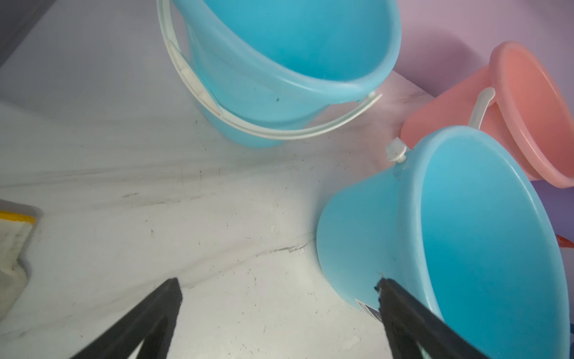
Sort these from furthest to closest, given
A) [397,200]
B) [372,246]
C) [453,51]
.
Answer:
1. [453,51]
2. [372,246]
3. [397,200]

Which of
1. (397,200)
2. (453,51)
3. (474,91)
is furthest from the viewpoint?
(453,51)

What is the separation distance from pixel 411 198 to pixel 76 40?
0.420 metres

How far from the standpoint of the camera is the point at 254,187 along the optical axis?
30.0 cm

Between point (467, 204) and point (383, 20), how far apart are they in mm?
232

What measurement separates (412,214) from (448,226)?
188 mm

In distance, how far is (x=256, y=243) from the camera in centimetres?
28.2

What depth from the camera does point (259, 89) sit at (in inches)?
6.20

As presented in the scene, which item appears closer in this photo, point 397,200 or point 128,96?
point 397,200

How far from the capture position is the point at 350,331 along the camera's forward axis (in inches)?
11.85

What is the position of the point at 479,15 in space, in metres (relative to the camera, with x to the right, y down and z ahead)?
(0.375, -0.289, 0.383)

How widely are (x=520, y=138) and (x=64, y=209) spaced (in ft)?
1.809

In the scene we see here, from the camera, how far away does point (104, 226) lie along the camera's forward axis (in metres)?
0.226

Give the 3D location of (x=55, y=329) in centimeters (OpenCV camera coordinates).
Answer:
(-22.0, 13.8, 19.3)

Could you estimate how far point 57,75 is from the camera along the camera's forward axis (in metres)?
0.242

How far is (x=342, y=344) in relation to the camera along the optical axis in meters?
0.292

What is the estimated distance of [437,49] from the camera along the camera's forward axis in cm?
45.0

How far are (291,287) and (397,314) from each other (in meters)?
0.230

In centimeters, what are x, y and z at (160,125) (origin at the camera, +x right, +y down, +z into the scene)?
(-16.6, -6.6, 27.2)

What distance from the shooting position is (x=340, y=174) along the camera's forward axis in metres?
0.365

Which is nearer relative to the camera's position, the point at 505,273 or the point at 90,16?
the point at 505,273

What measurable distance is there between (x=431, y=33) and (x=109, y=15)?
58.0 centimetres

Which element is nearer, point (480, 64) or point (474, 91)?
point (474, 91)
